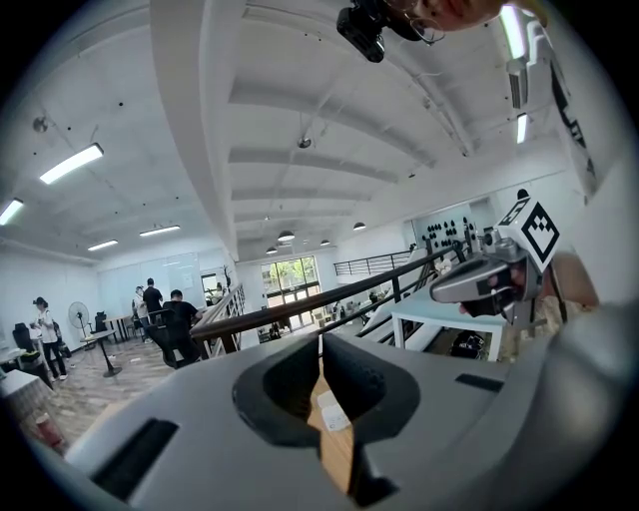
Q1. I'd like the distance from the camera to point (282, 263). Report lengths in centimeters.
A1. Roughly 710.4 cm.

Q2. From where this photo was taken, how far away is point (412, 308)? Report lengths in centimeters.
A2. Roughly 107.8 cm.

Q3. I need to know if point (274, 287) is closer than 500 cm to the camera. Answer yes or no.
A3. No.

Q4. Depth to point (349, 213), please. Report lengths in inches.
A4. Roughly 289.2 in.

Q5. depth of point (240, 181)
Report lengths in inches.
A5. Roughly 144.1 in.

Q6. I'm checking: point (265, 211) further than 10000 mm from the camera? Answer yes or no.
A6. No.

